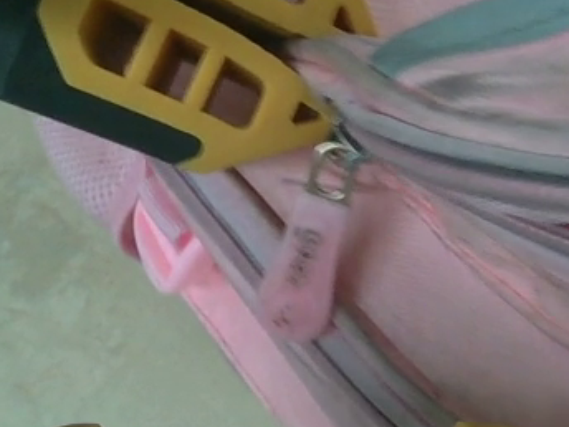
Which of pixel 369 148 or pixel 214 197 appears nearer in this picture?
pixel 369 148

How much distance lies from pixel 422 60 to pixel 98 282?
0.215 meters

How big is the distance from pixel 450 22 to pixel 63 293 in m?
0.231

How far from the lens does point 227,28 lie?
0.364 feet

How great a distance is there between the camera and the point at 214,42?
4.36 inches

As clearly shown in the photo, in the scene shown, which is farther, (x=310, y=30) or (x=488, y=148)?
(x=310, y=30)

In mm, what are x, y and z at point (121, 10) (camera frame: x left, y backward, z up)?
(27, -106, 33)

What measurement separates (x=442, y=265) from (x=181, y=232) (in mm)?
79

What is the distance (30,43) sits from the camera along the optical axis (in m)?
0.100

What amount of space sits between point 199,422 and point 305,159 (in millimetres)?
146

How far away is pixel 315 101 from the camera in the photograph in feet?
0.391

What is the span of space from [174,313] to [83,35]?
17.4 cm

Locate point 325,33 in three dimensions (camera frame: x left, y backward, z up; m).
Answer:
(-0.007, -0.120, 0.033)

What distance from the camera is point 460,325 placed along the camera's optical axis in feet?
0.375

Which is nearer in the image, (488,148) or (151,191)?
(488,148)

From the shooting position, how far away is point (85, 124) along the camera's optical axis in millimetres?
105

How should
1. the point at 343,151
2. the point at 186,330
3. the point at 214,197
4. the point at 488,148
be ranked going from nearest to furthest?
the point at 488,148, the point at 343,151, the point at 214,197, the point at 186,330

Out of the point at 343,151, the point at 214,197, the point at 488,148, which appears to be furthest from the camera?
the point at 214,197

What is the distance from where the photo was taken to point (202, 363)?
0.822 feet

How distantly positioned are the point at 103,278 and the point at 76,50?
192mm

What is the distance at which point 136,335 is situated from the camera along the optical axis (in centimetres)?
26.5

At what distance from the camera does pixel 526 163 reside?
0.288 feet

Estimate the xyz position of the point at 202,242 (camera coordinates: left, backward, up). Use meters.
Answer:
(0.020, -0.158, -0.007)
